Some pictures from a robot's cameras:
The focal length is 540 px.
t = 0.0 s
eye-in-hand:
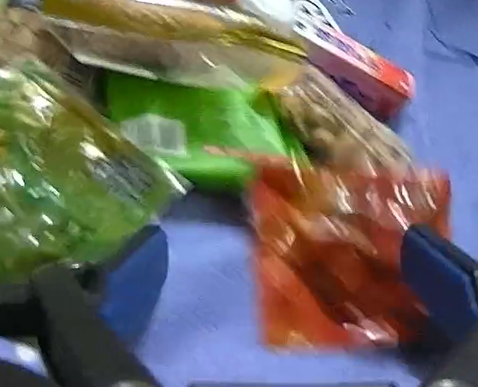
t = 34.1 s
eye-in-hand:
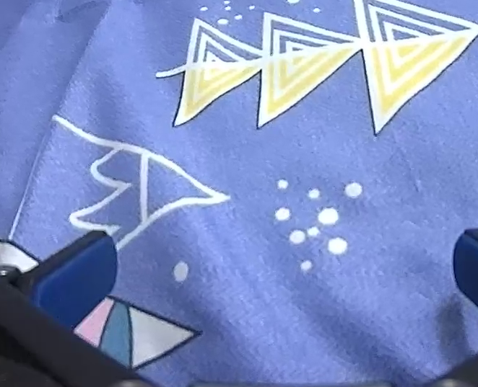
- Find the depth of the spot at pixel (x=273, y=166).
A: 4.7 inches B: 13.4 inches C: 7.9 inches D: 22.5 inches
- C: 7.9 inches
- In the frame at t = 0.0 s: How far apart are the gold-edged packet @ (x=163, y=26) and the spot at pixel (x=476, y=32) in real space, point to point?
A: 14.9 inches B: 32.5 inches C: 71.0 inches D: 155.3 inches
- A: 14.9 inches
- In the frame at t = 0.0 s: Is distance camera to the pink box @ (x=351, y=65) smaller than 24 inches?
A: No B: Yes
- B: Yes
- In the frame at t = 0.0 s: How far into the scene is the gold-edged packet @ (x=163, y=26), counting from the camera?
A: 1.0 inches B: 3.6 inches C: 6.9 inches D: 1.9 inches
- C: 6.9 inches
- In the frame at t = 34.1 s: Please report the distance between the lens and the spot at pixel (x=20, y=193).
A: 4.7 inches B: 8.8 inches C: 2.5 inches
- B: 8.8 inches
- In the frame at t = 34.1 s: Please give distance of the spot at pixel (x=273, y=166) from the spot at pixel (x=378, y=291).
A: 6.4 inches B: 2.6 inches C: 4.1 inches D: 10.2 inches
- B: 2.6 inches
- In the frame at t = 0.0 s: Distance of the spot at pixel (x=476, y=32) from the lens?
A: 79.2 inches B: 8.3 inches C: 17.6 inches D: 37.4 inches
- C: 17.6 inches
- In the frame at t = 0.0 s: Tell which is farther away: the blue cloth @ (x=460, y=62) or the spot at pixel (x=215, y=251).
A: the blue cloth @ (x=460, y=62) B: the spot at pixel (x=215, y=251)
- A: the blue cloth @ (x=460, y=62)
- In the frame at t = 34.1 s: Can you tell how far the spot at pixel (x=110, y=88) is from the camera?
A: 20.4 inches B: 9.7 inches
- B: 9.7 inches
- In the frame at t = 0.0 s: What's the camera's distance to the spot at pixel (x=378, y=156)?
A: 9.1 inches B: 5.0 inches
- A: 9.1 inches
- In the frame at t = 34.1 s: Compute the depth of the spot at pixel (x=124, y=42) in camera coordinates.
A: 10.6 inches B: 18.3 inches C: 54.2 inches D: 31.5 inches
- A: 10.6 inches
